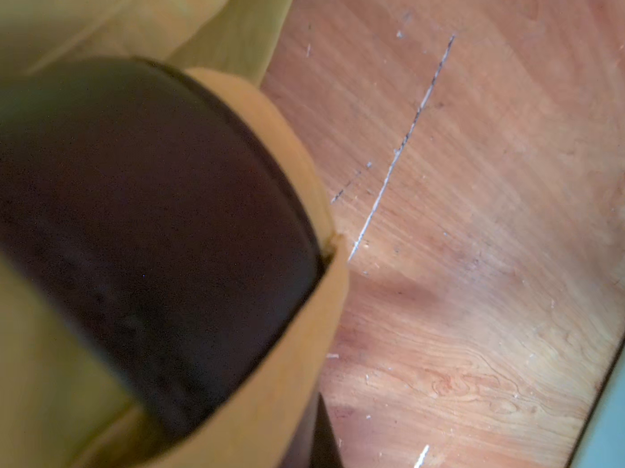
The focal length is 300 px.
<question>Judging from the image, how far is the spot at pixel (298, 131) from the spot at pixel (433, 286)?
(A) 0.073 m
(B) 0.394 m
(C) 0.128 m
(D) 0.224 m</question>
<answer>C</answer>
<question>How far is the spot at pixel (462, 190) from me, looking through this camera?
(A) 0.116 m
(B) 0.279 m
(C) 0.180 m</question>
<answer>C</answer>
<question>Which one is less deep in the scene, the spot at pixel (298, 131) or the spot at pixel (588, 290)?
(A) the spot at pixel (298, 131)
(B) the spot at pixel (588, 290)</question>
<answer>A</answer>
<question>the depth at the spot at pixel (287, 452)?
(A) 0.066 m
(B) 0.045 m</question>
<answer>A</answer>
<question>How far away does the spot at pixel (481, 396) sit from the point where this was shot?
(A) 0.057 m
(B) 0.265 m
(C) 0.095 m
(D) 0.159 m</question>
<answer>B</answer>
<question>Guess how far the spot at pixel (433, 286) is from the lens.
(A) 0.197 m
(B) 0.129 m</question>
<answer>A</answer>
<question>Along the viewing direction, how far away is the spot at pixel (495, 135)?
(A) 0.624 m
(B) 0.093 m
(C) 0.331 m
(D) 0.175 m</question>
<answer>D</answer>
